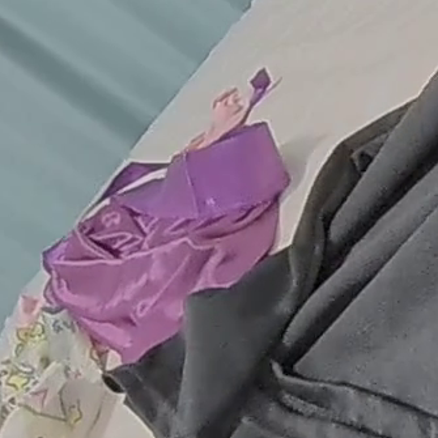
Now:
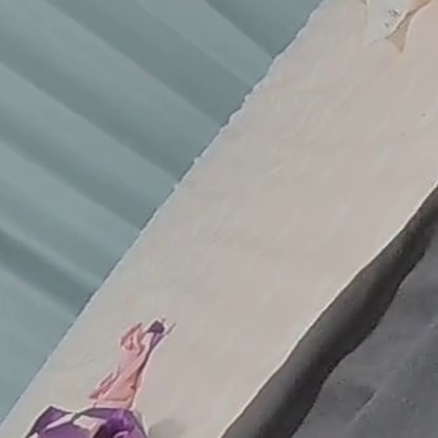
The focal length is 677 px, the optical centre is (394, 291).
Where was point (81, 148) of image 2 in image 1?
out of view
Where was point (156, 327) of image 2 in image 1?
[260, 82]
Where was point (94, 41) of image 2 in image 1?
out of view
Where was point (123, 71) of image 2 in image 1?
out of view
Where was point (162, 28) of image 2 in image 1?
out of view
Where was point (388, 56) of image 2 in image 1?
out of view
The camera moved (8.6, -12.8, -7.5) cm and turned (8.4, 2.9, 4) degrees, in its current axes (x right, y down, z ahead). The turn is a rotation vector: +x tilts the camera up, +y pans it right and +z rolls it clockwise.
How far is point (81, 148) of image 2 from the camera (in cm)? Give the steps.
Same point in image 1: out of view, so can't triangulate
Depth by eye ≈ 162.1 cm
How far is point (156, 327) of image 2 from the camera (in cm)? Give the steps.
Same point in image 1: (260, 82)
Lens distortion: too large to triangulate
Depth by eye ≈ 69.8 cm
